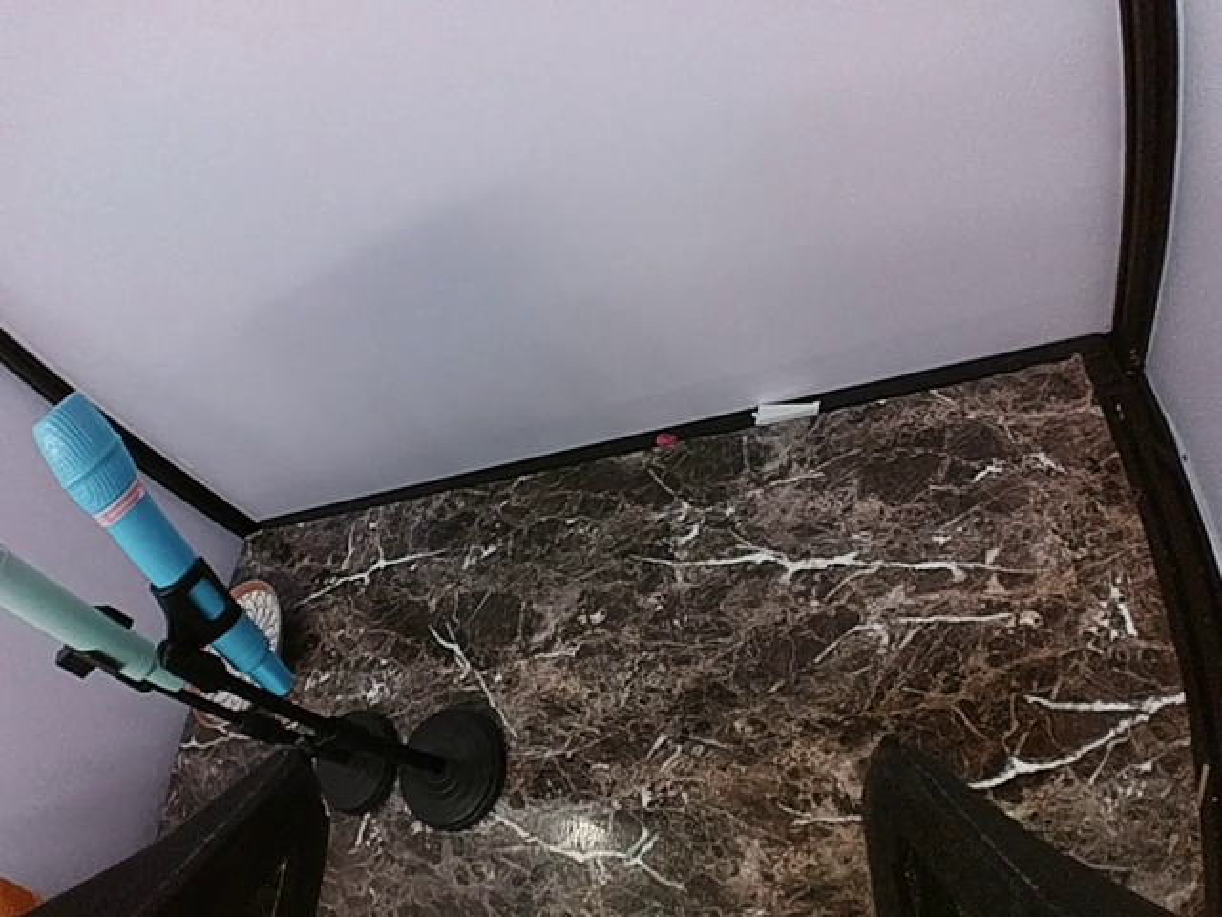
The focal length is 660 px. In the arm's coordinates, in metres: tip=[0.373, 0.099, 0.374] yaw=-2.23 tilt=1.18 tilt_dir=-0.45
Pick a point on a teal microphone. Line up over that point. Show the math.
Teal microphone: at (31, 597)
Where the gripper would land: (852, 860)
Offset right in the picture ≈ -0.396 m
Offset up in the picture ≈ 0.103 m
Picture right, in the arm's axes = (cos(yaw), sin(yaw)) = (cos(-2.23), sin(-2.23)) = (-0.612, -0.790)
Picture up, in the arm's axes = (-sin(yaw), cos(yaw)) = (0.790, -0.612)
Move = offset right × picture right + offset up × picture up = -0.396 × (-0.612, -0.790) + 0.103 × (0.790, -0.612) = (0.324, 0.250) m
Target = tip + move = (0.373, 0.099) + (0.324, 0.250) = (0.697, 0.349) m
Distance to move = √(0.324² + 0.250²) = 0.409 m
Lined up before moving (within 0.02 m)? 0.409 ≥ 0.02, so no
